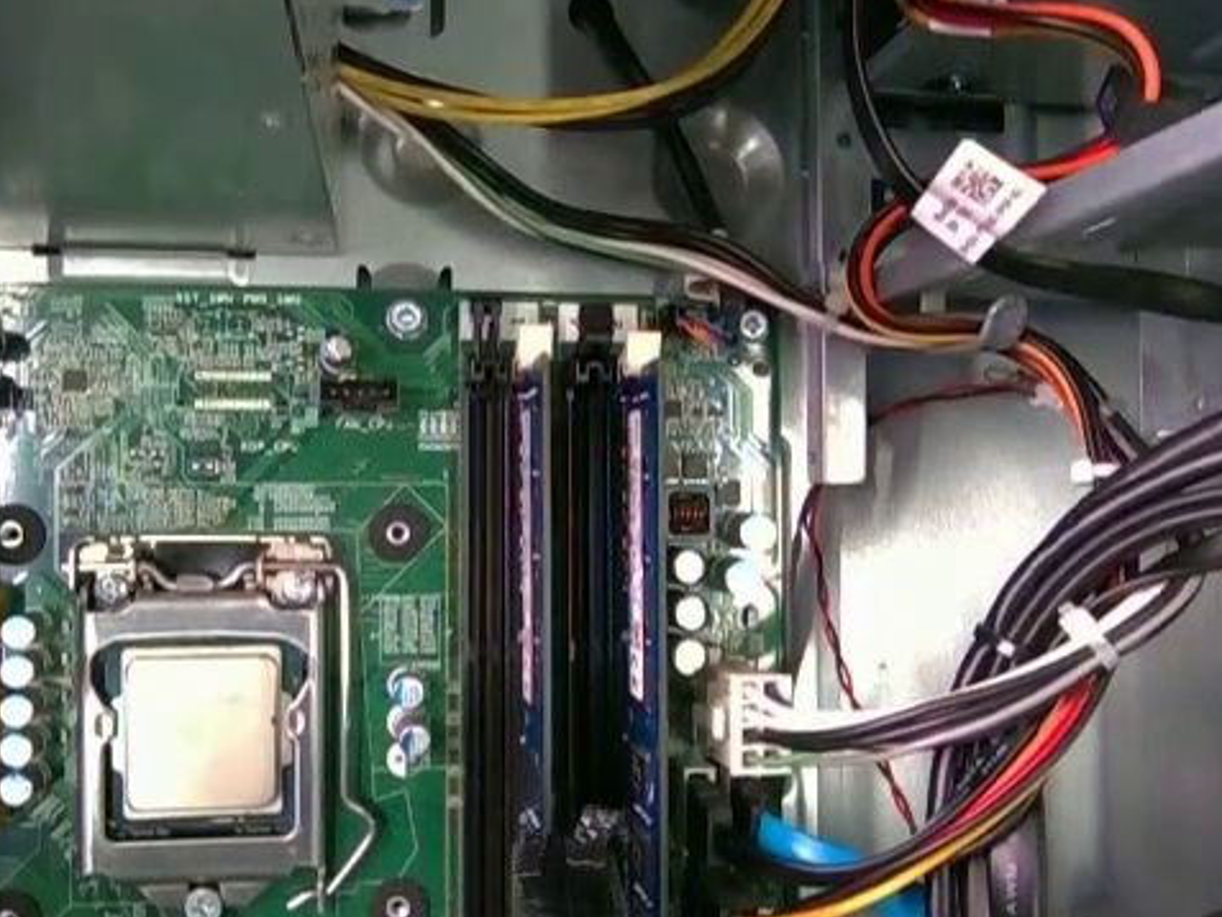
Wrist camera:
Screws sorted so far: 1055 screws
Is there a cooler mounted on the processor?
No, the top of the processor is bare.
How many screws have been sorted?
1055 screws
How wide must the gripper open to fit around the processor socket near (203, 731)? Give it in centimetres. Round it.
The processor socket near (203, 731): about 3 cm.
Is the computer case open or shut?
Open
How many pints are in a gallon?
8 pints
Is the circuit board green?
Yes, it's green
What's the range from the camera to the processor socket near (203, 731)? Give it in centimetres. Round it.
Around 19 cm.
